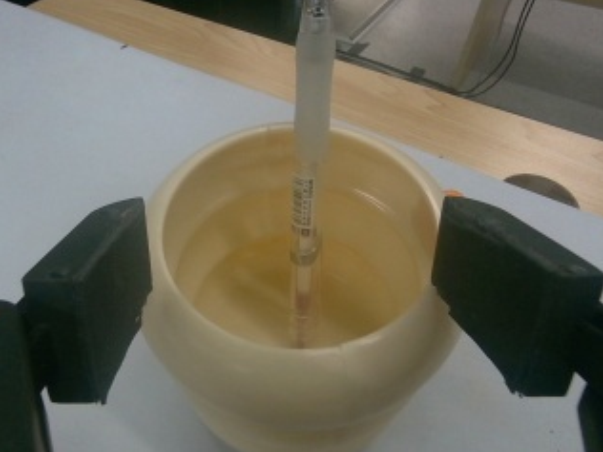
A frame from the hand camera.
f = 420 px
Along the camera's viewing axis, point column 71, row 214 is 23.9cm out.
For point column 395, row 327 versus point column 69, row 308, the deeper object is point column 395, row 327.
Seen from the camera, of point column 478, row 273 and point column 552, row 138 the further one is point column 552, row 138.
Of point column 12, row 94 and point column 69, row 256, the shallower in depth is point column 69, row 256.
The real-world distance between point column 12, row 94 and point column 69, row 308 is approximately 33.5cm.
